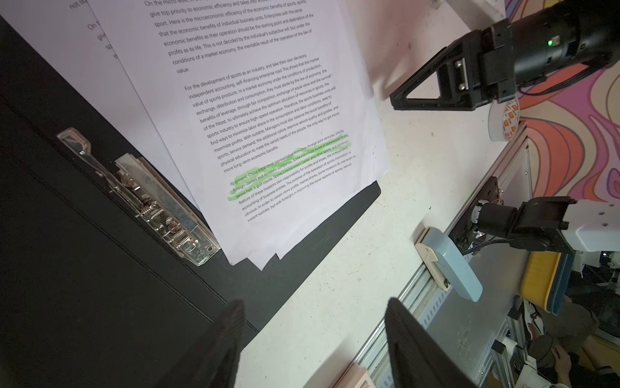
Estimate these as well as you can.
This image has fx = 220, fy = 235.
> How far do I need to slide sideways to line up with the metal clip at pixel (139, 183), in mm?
The lateral move that lines the hand up with the metal clip at pixel (139, 183) is 124 mm left.
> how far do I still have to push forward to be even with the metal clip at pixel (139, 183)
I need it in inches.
The metal clip at pixel (139, 183) lies ahead of the gripper tips, along the gripper axis, by 3.3 in.
